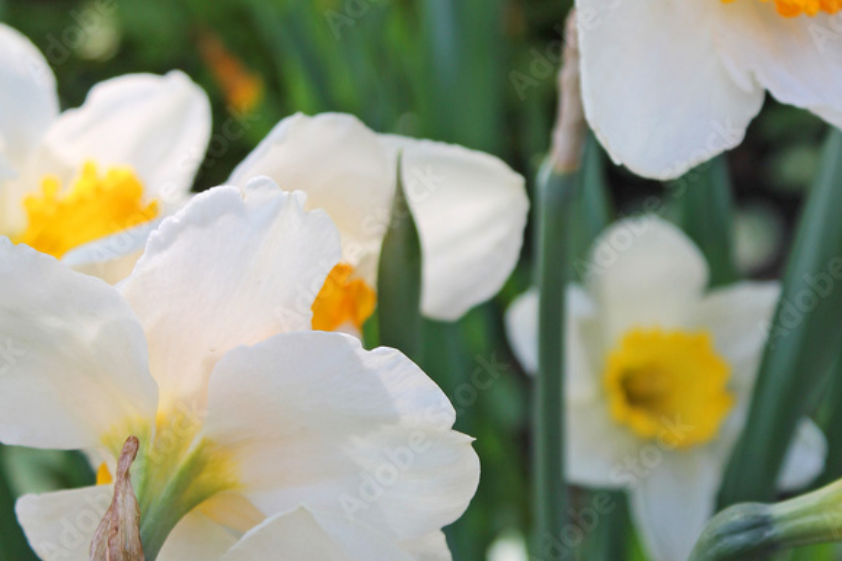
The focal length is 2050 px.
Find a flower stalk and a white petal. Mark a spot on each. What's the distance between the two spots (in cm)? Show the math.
Flower stalk: pixel (551, 397), depth ≈ 35.9 cm
White petal: pixel (341, 433), depth ≈ 27.6 cm
Difference in the image plane ≈ 3.1 cm
Depth difference = 35.9 - 27.6 = 8.3 cm
Distance = sqrt(difference in the image plane^2 + depth difference^2) = sqrt(3.1^2 + 8.3^2) = 8.9 cm
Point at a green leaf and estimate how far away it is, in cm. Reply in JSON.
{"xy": [801, 324], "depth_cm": 37.8}
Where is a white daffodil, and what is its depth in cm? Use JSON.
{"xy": [659, 379], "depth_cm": 46.5}
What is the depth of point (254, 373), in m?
0.271
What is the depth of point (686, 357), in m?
0.464
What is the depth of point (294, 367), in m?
0.270
